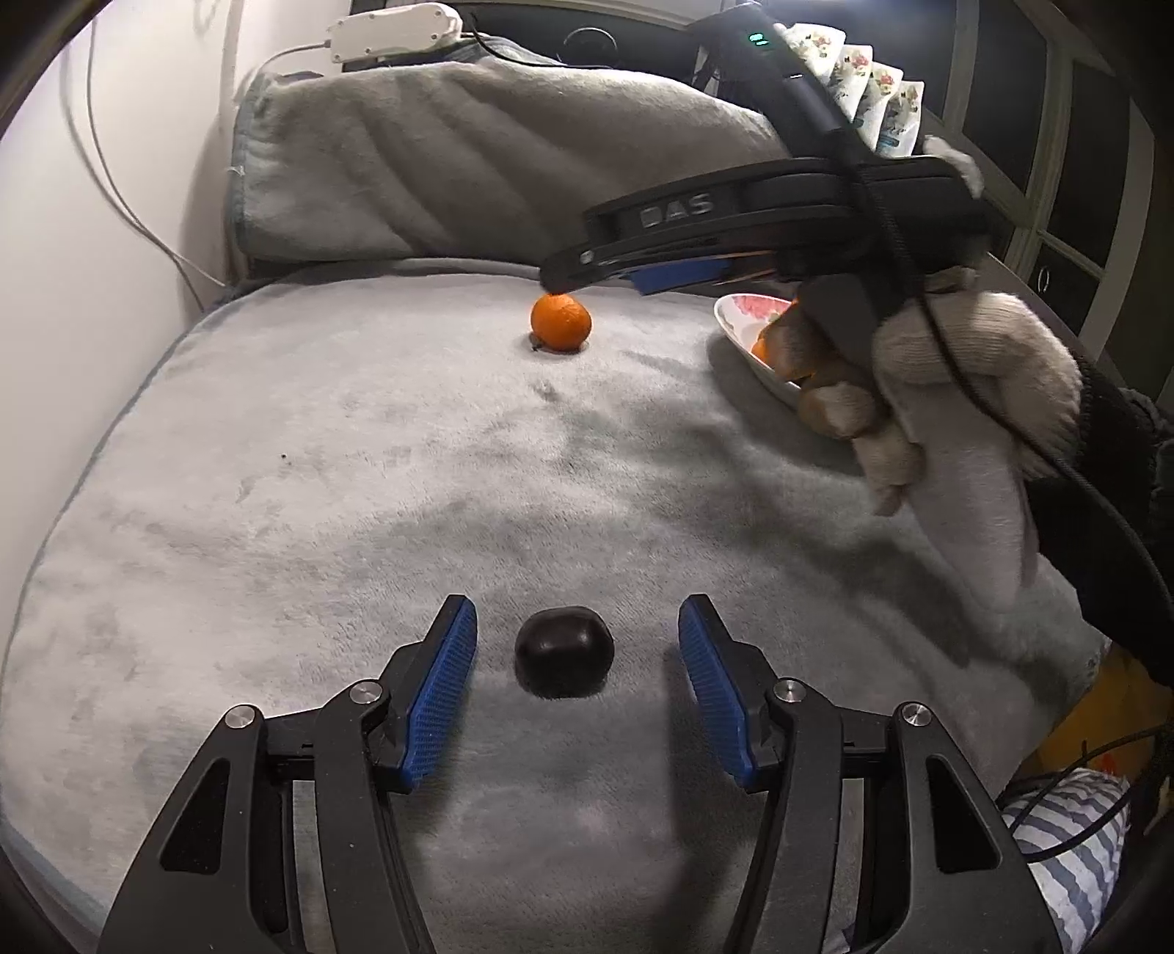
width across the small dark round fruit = 0.027m
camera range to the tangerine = 0.253m
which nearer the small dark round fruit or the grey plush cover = The small dark round fruit
